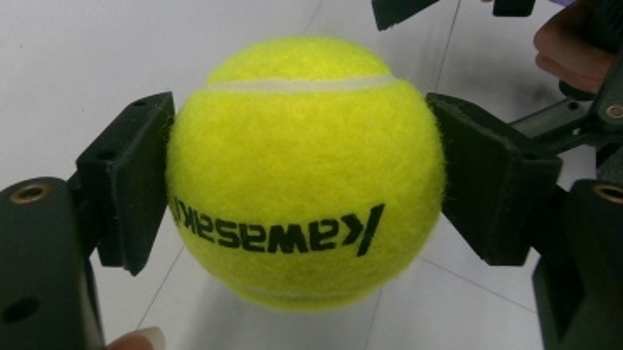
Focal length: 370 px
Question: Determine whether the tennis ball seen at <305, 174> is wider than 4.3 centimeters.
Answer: Yes

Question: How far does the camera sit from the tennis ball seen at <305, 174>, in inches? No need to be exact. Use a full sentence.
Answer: The tennis ball seen at <305, 174> sits 3 inches from the camera.

